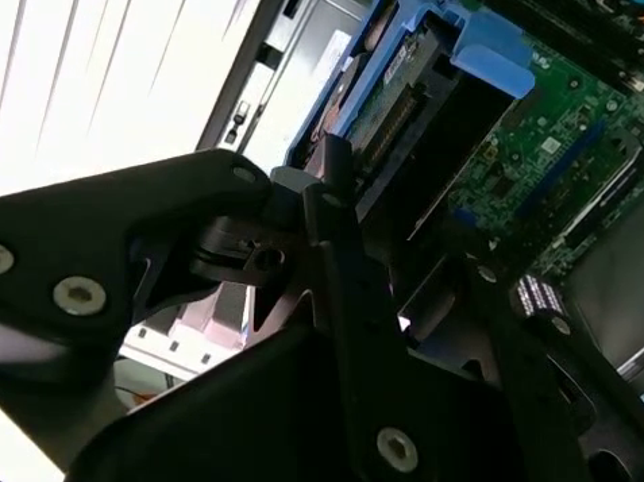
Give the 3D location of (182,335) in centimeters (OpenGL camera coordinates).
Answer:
(-16.1, -11.0, -62.9)

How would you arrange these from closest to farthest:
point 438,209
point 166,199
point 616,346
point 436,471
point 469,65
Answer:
point 436,471
point 166,199
point 469,65
point 438,209
point 616,346

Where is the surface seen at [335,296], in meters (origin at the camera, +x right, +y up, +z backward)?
(0.002, -0.009, -0.085)

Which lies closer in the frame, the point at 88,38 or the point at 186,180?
the point at 186,180

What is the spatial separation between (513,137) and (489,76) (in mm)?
355

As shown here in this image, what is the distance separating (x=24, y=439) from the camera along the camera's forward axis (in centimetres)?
6.4

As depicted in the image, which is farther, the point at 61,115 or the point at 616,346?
the point at 61,115

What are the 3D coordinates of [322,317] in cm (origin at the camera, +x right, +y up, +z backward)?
(0.0, -1.2, -8.5)

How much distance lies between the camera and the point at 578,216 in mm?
406

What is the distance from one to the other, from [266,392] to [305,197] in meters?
0.050

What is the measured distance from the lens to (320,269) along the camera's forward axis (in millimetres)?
92

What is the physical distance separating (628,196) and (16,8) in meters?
0.547

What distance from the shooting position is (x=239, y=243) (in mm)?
106

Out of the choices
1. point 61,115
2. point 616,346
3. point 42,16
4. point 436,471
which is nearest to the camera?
point 436,471

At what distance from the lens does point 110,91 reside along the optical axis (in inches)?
18.50

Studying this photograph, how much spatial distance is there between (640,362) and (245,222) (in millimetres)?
374

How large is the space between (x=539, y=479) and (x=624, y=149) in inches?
15.45

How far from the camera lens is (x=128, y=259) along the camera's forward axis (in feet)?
0.259

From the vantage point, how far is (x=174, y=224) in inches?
3.63

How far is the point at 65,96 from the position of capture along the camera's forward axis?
0.476m

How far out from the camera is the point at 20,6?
43.5 centimetres

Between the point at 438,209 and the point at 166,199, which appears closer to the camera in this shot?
the point at 166,199
